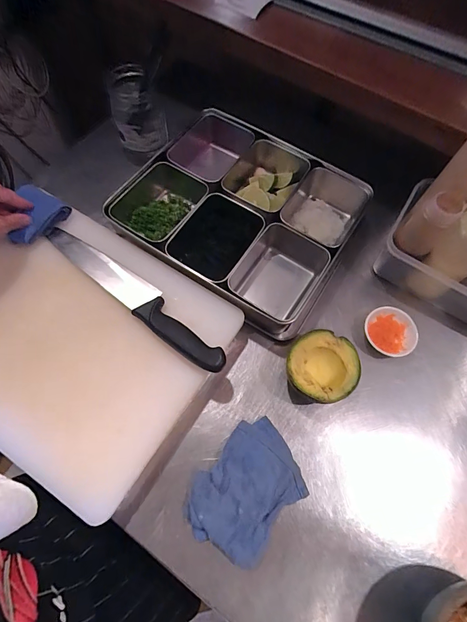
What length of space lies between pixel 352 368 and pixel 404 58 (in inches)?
18.53

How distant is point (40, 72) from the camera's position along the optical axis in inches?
32.58

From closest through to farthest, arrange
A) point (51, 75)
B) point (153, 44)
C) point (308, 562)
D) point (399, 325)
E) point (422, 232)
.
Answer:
point (308, 562) → point (422, 232) → point (399, 325) → point (153, 44) → point (51, 75)

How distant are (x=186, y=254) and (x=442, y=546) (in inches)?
19.46

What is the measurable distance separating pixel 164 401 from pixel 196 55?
0.63m

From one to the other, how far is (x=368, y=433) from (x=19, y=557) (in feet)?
1.30

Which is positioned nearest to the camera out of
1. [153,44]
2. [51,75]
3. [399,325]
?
[399,325]

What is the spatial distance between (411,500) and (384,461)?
0.05m

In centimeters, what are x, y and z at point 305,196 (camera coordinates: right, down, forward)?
(12.7, -20.1, 58.5)

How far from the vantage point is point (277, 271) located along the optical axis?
540mm

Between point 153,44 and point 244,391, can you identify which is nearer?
point 244,391

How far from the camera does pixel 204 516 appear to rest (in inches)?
15.00

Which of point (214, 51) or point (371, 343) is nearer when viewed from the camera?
point (371, 343)

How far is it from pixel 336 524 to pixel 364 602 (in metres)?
0.09

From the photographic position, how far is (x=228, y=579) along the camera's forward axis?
1.261 feet

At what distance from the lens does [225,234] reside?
1.689ft

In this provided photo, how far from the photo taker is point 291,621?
0.36 m

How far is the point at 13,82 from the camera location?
836 mm

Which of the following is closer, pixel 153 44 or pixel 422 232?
pixel 422 232

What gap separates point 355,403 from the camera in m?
0.46

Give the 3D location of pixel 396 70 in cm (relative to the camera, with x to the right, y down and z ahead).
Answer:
(23.9, -35.5, 48.9)

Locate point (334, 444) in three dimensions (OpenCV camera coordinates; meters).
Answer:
(0.132, 0.174, 0.435)

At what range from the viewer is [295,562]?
0.39 metres
